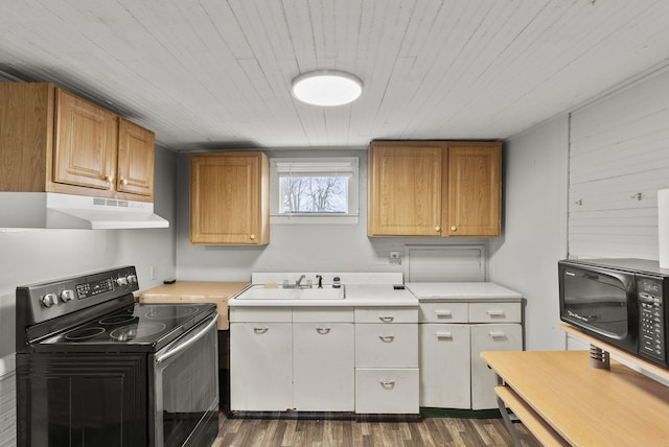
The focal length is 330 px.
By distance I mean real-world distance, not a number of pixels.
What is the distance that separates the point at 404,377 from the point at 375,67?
2058mm

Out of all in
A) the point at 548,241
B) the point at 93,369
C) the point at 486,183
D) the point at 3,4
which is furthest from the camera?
the point at 486,183

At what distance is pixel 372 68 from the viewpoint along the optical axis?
4.73 ft

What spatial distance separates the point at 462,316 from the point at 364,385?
879 millimetres

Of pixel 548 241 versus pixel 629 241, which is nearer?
pixel 629 241

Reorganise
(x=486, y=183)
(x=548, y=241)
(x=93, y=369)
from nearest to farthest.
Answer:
(x=93, y=369)
(x=548, y=241)
(x=486, y=183)

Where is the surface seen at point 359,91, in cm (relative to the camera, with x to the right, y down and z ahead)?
(12, -65, 163)

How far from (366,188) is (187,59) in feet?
6.45

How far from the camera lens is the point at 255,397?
2.43 m

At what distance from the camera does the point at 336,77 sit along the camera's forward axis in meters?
1.49

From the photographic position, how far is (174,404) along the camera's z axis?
1672 mm

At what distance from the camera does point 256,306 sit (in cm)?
243

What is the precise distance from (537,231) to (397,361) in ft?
4.46

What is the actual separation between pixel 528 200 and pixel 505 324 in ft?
3.07

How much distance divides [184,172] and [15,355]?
1.92 meters

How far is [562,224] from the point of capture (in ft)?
6.76

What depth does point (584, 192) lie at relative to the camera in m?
1.89

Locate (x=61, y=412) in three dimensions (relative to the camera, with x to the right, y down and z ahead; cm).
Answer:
(-124, 85, 150)

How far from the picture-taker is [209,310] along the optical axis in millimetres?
2164

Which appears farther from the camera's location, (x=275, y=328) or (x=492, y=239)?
(x=492, y=239)

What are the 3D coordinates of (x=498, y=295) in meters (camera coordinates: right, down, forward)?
(1.21, 0.53, 2.46)

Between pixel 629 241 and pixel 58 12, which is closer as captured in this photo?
pixel 58 12

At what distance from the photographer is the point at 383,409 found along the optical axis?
94.4 inches
